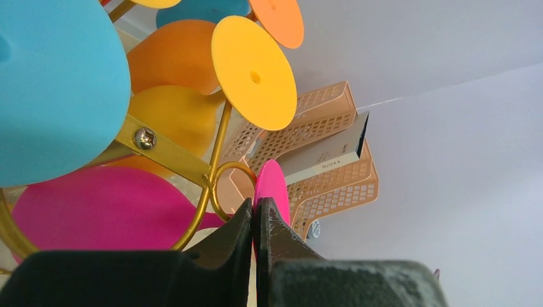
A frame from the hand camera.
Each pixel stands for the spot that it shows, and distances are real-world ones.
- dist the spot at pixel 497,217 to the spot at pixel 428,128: 30.1cm
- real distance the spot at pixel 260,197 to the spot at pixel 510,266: 85.2cm
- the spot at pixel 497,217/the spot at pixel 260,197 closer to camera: the spot at pixel 260,197
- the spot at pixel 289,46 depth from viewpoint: 20.8cm
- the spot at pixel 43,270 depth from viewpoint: 3.3cm
